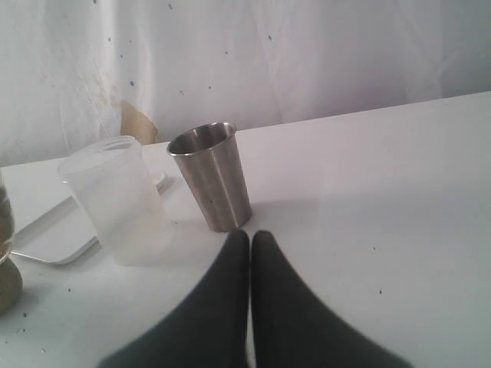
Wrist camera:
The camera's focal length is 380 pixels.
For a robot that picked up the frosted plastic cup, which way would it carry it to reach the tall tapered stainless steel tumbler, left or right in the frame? right
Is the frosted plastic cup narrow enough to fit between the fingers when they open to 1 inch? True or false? False.
